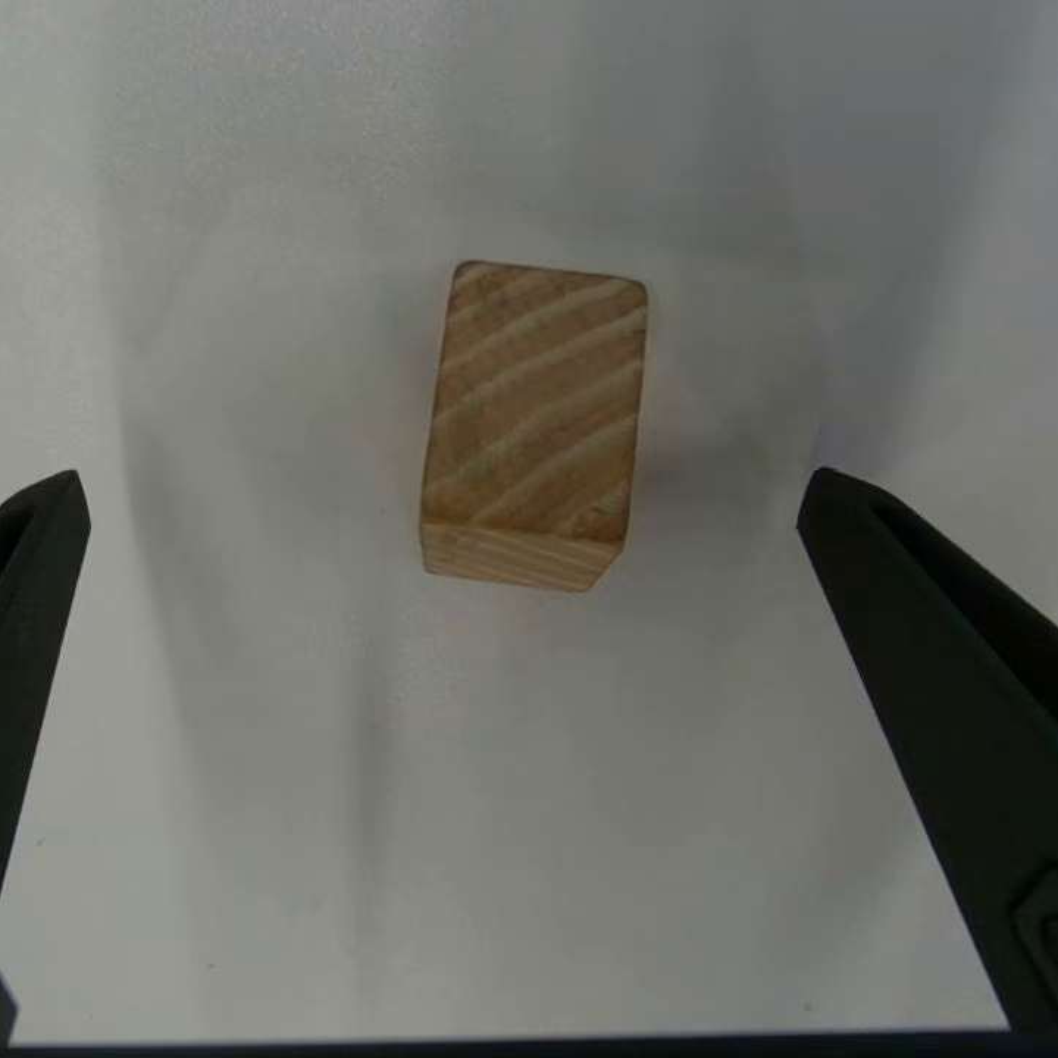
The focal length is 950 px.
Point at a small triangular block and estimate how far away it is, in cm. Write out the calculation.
Location: (537, 426)
Opposite edges: (431, 415), (637, 439)
Size in pixels = sqrt((637 - 431)^2 + (439 - 415)^2) = 207 px
True size: about 2.5 cm
Depth = focal length * true size / size in pixels = 950 * 2.5 / 207 = 11.5 cm
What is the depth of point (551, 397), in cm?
11.7
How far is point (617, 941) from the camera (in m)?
0.19
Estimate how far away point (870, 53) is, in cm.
10.2
